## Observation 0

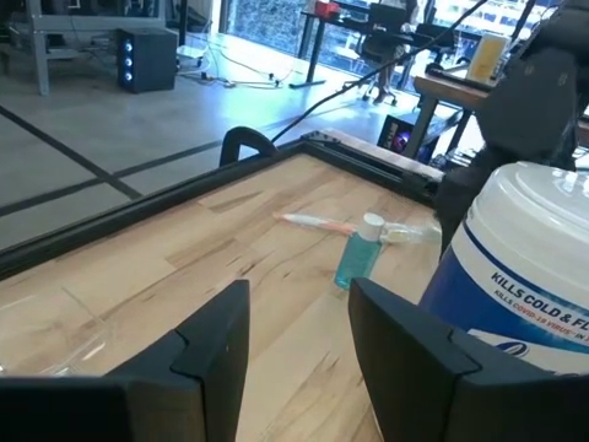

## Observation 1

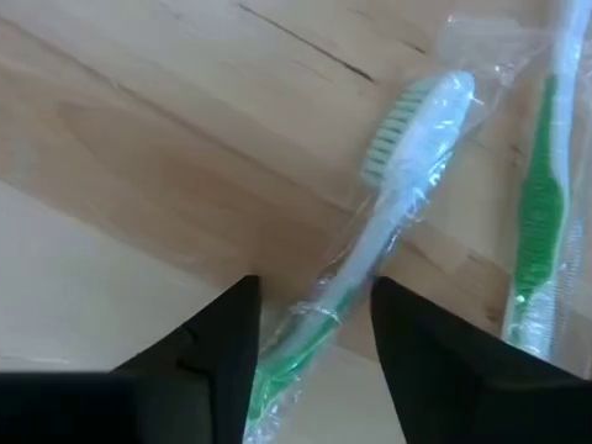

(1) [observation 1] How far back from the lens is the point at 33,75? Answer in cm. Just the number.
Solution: 8.9
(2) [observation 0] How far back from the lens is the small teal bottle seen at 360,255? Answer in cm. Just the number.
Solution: 42.0
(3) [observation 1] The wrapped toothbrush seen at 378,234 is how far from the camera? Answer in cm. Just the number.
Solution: 10.8
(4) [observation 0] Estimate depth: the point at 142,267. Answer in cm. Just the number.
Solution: 40.8
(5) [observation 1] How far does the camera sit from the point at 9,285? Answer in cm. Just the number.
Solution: 10.0
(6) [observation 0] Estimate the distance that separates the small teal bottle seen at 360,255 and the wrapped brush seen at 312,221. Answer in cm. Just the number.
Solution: 14.7
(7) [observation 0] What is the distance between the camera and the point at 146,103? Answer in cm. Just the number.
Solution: 324.4
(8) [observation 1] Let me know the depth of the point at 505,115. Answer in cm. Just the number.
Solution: 10.3
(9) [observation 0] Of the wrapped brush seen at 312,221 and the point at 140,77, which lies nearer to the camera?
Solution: wrapped brush seen at 312,221
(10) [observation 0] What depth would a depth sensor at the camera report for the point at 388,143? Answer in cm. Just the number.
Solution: 248.2
